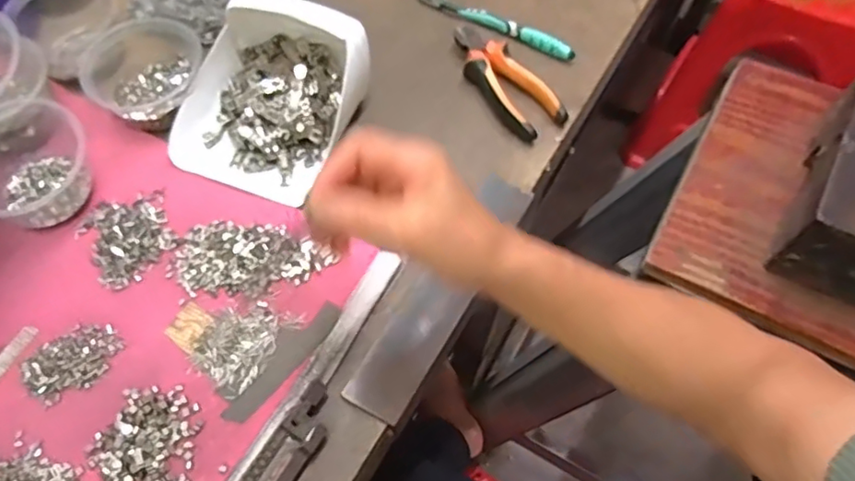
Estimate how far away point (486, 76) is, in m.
0.586
